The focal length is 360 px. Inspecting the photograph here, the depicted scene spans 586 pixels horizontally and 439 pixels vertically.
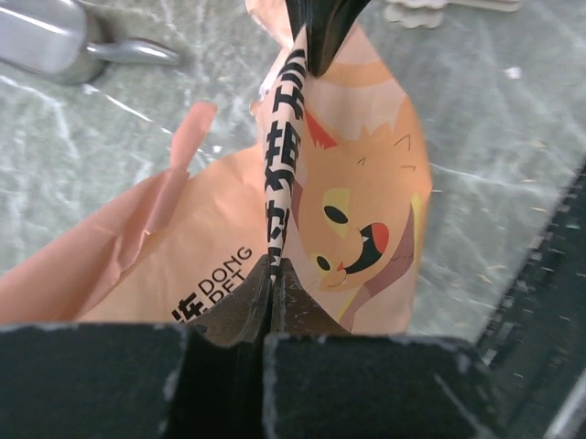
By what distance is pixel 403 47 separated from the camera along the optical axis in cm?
29.1

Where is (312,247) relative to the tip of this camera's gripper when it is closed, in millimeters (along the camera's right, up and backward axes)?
(16, 6, -18)

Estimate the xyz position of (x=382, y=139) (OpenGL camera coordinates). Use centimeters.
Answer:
(4.8, 4.4, -18.9)

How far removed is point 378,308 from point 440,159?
14.3cm

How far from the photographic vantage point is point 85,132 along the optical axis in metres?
0.35

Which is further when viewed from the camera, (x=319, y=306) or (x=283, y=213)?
(x=283, y=213)

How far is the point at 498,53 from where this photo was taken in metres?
0.27

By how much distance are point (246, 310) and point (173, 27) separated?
34.8cm

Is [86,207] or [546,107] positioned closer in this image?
[546,107]

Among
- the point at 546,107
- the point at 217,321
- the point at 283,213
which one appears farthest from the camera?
the point at 546,107

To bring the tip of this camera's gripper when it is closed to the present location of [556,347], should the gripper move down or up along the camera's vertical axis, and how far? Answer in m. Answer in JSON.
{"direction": "down", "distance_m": 0.068}

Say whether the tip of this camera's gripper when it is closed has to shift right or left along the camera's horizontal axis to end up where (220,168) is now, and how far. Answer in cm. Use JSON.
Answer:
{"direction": "left", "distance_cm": 2.9}

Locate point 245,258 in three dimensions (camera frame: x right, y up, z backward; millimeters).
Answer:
(-20, -16, -158)

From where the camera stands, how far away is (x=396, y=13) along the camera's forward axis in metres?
0.29

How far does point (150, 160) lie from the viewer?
1.091 feet

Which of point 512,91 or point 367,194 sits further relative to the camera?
point 512,91

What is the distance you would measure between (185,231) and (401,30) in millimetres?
252

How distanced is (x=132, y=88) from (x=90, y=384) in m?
0.38

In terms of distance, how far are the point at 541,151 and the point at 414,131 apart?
130 mm

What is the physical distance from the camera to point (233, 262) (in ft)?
0.52

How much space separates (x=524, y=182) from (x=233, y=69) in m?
0.26

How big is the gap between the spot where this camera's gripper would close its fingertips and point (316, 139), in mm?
64

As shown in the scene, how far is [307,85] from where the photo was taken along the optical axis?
164mm

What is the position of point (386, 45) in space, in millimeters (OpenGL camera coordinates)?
(79, 146, -294)

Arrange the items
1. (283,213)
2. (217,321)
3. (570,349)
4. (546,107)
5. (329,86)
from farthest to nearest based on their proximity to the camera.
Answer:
(546,107) > (570,349) > (329,86) > (283,213) > (217,321)

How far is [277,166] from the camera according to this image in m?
0.13

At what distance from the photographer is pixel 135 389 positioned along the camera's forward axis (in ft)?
0.10
